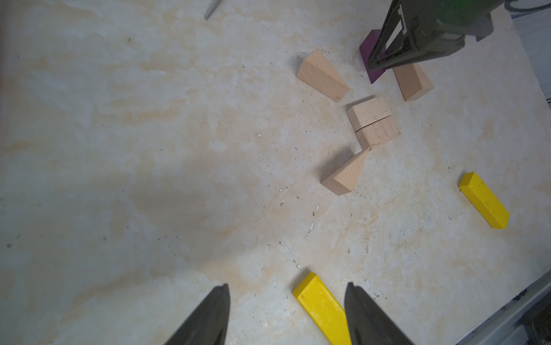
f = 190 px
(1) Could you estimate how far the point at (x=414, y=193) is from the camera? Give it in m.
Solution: Roughly 0.265 meters.
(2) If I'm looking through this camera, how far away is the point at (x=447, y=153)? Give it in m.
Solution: Roughly 0.299 meters.
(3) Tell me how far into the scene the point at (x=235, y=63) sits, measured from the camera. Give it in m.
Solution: Roughly 0.222 meters.
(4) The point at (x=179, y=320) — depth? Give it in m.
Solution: Roughly 0.163 meters.
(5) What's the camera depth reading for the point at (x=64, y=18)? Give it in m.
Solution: Roughly 0.179 meters.
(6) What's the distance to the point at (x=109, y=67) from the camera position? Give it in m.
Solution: Roughly 0.183 meters.
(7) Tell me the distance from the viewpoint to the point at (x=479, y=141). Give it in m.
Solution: Roughly 0.329 meters.
